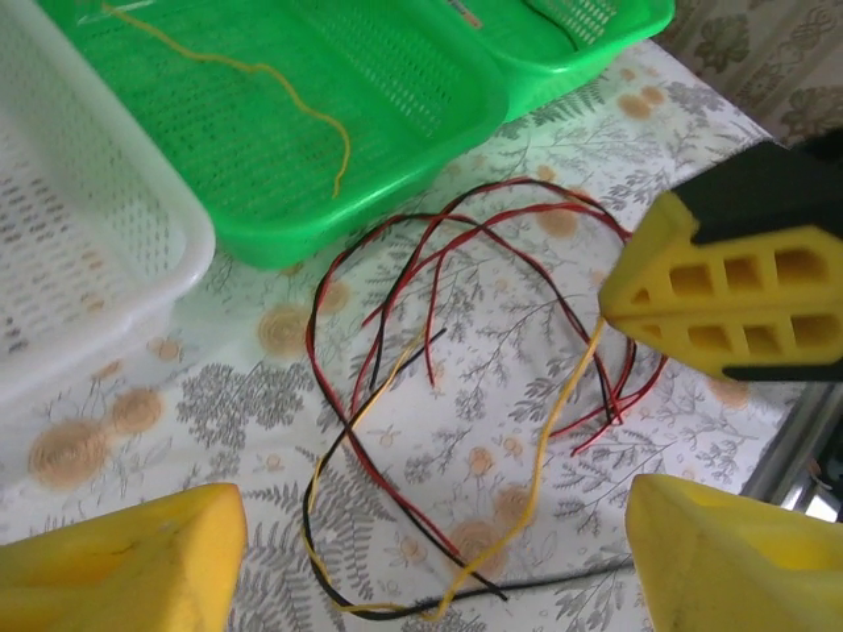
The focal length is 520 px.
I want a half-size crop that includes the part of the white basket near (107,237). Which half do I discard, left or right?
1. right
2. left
1
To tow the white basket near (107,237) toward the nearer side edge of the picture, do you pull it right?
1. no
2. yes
1
